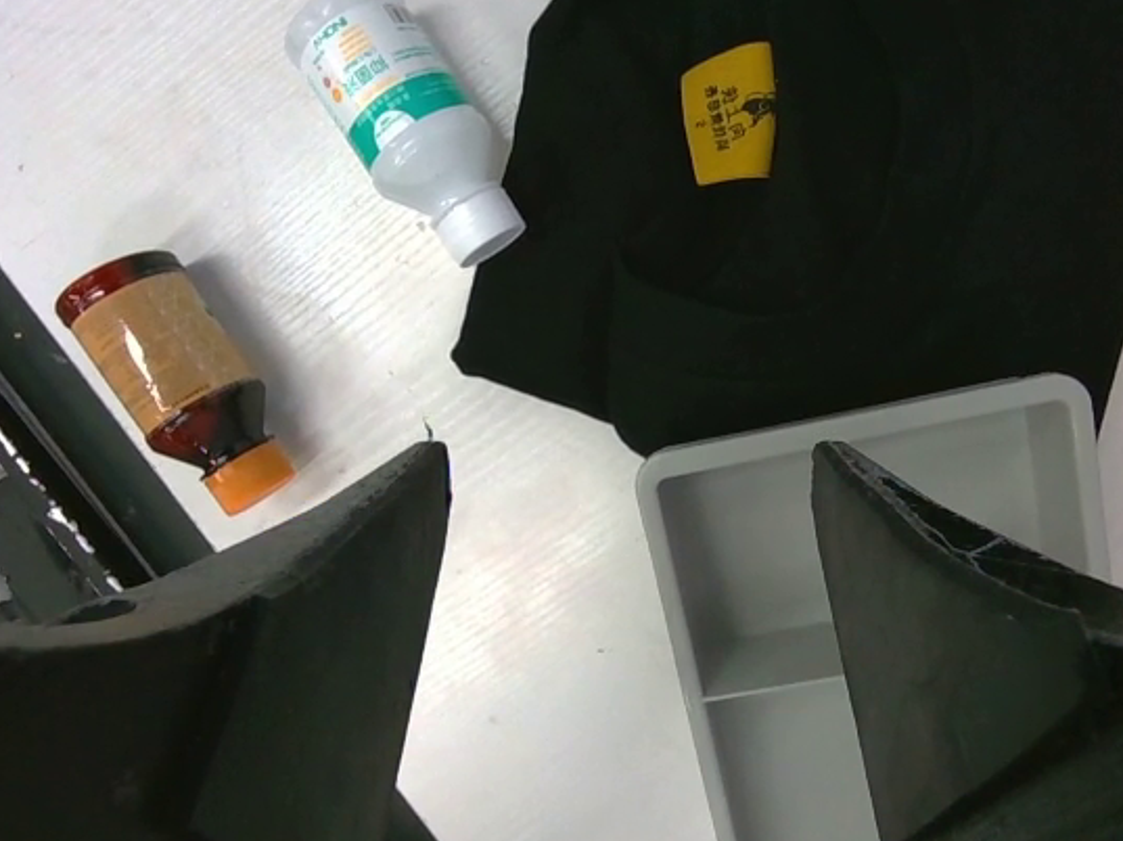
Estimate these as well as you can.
Prompt: Verify: width of the yellow tag > 1 centimeter? (Y/N)
Response: Y.

Prompt: Measure the black cloth located at (990, 28) to the orange cap located at (256, 471), straight line. No need to be exact.
Response: 30 centimeters.

Prompt: How long is it, the yellow tag? No need to be exact.
Response: 4 centimeters.

Prompt: How much distance separates the camera from the bottle located at (362, 53)? No need to be exact.
Response: 27 centimeters.

